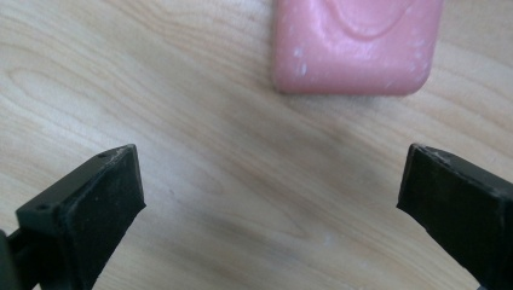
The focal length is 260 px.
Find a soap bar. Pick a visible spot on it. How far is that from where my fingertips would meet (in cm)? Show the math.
Where the fingertips would meet: pixel (276, 160), depth ≈ 11.2 cm
Soap bar: pixel (356, 45), depth ≈ 8.1 cm
Forward = object depth - fingertip depth = 8.1 - 11.2 = -3.1 cm
Right of the fingertips ≈ 2.2 cm
Down from the fingertips ≈ -3.7 cm
Distance = sqrt(forward^2 + right^2 + down^2) = sqrt((-3.1)^2 + 2.2^2 + (-3.7)^2) = 5.3 cm
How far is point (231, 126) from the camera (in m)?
0.117
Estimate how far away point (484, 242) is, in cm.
6.1
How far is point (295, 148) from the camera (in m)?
0.119
